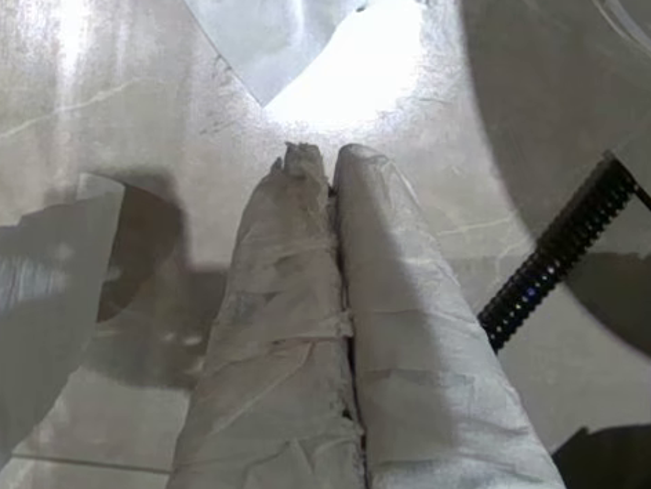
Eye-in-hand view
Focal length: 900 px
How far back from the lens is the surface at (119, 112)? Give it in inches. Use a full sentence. The estimated depth of the surface at (119, 112) from the camera is 22.1 inches.
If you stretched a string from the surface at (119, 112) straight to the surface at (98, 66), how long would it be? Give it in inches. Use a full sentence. Going straight from the surface at (119, 112) to the surface at (98, 66) covers 1.2 inches.
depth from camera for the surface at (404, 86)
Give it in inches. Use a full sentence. From the viewpoint of this photo, the surface at (404, 86) is 22.4 inches away.
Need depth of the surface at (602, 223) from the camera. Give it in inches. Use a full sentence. Measured from the camera, the surface at (602, 223) is 22.9 inches away.
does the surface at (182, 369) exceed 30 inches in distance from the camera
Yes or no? no
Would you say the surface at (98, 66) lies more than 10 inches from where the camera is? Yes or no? yes
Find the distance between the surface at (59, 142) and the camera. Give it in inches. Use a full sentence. The surface at (59, 142) lies at roughly 22.1 inches from the camera.
